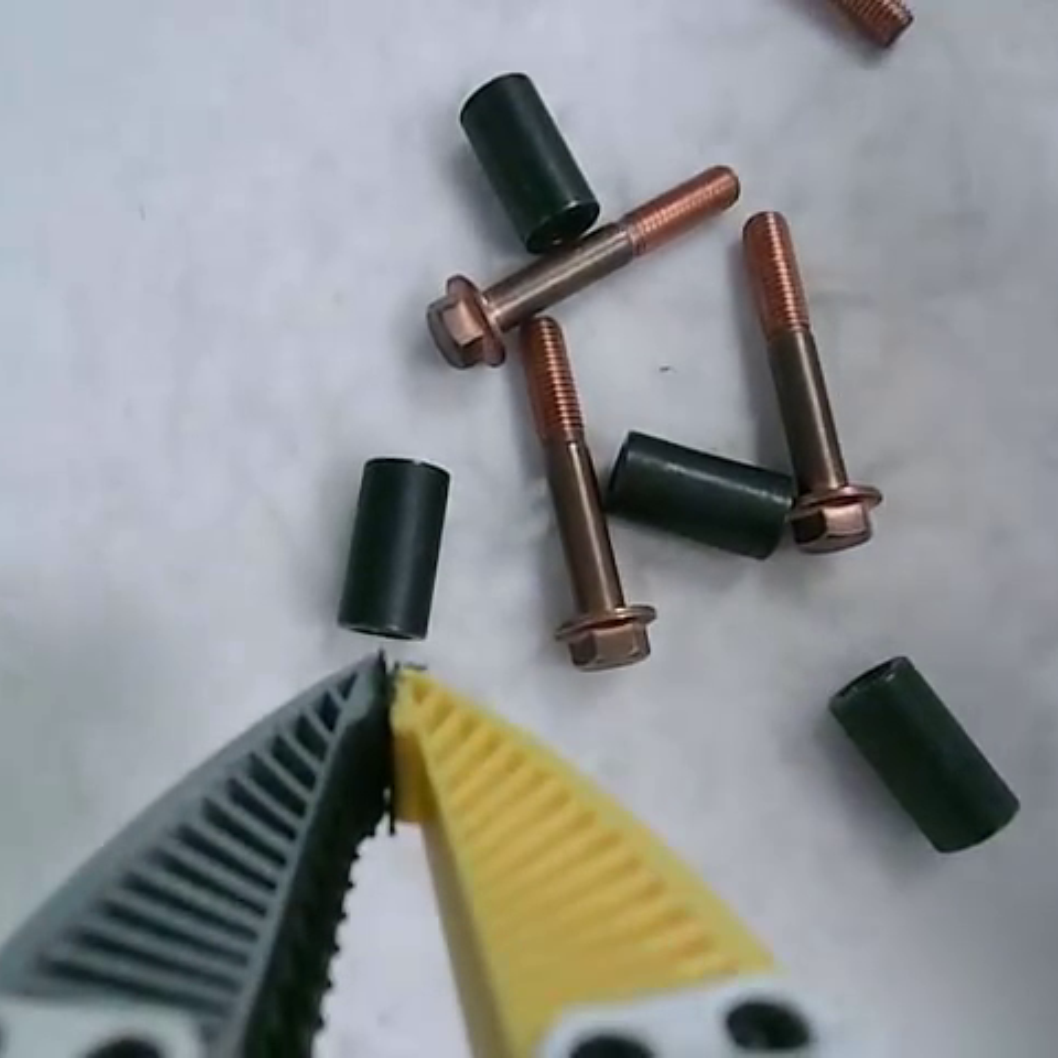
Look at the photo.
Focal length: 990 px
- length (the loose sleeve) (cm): 3.5
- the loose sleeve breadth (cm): 1.7
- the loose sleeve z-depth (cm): 19.1
